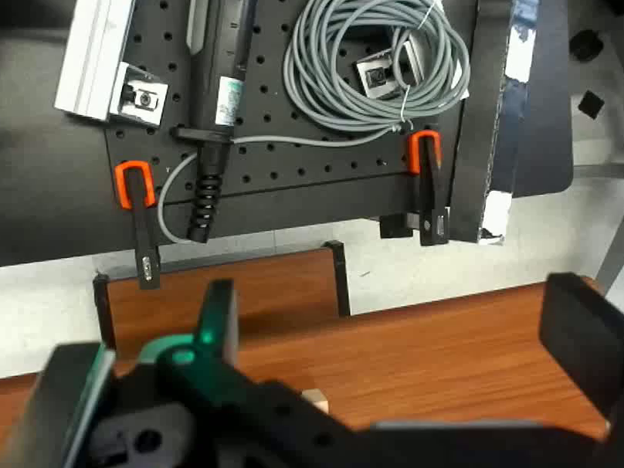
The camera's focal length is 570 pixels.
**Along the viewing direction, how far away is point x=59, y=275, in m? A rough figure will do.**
About 1.18 metres.

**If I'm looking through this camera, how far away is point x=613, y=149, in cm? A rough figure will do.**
About 145 centimetres.

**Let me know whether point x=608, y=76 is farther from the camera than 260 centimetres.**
No.

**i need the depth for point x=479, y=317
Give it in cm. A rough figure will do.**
About 54 centimetres.

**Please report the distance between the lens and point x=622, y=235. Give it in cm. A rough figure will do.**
About 138 centimetres.

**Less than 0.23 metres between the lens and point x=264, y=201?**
No.

